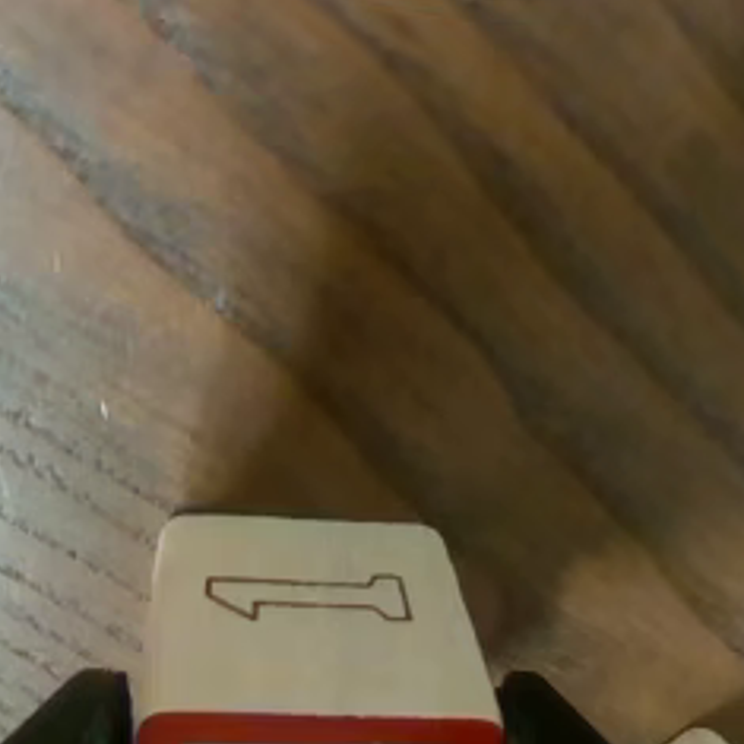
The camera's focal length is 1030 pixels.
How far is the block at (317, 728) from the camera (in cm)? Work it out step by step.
Real span: about 2.9 cm
Opposite edges: (139, 721), (500, 736)
Span in the image = sqrt((500 - 139)^2 + (736 - 721)^2) = 361 px
Distance from the camera = focal length * real span / span in the image = 1030 * 2.9 / 361 = 8.3 cm
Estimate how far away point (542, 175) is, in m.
0.096
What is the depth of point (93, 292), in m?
0.098
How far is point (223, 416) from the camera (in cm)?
10.3
